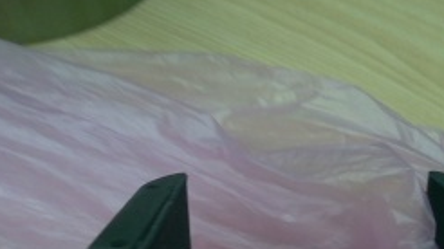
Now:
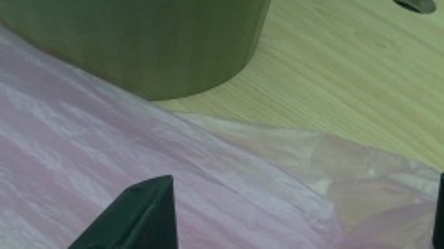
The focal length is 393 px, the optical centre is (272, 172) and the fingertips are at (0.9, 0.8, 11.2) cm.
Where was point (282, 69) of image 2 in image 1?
out of view
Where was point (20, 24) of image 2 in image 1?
out of view
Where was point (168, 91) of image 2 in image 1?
[48, 29]
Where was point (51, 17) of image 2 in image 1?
out of view
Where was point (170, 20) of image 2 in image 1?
out of view
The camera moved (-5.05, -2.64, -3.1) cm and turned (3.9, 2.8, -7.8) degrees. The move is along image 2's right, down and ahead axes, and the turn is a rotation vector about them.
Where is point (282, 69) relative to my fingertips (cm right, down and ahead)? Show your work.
Match in image 1: out of view, so can't triangulate
Depth ~ 26.5 cm
Right of the camera = (x - centre x) * depth / focal length = (282 - 272) * 26.5 / 393 = 0.7 cm
Down from the camera = (y - centre y) * depth / focal length = (69 - 172) * 26.5 / 393 = -6.9 cm
Offset = (right, down, depth) - fingertips = (0.7, -6.9, 26.5) - (0.9, 0.8, 11.2) = (-0.2, -7.7, 15.3) cm
Between the fingers? no
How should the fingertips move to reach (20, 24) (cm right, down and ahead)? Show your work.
Match in image 1: out of view, so can't triangulate
Depth ~ 19.2 cm
Right of the camera = (x - centre x) * depth / focal length = (20 - 272) * 19.2 / 393 = -12.3 cm
Down from the camera = (y - centre y) * depth / focal length = (24 - 172) * 19.2 / 393 = -7.2 cm
Offset = (right, down, depth) - fingertips = (-12.3, -7.2, 19.2) - (0.9, 0.8, 11.2) = (-13.2, -8.0, 8.0) cm
Between the fingers? no
